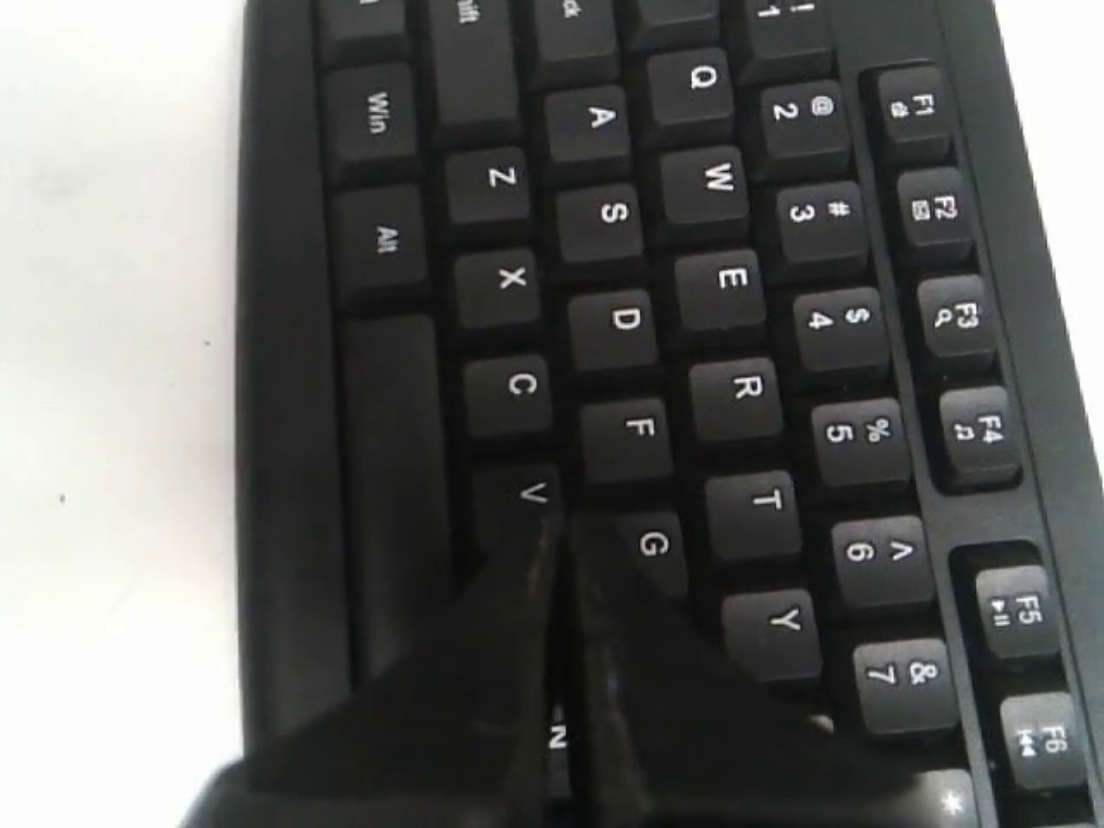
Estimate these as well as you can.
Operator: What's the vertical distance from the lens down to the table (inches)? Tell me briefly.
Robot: The camera is at 6 inches.
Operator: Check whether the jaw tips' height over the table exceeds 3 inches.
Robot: Nope
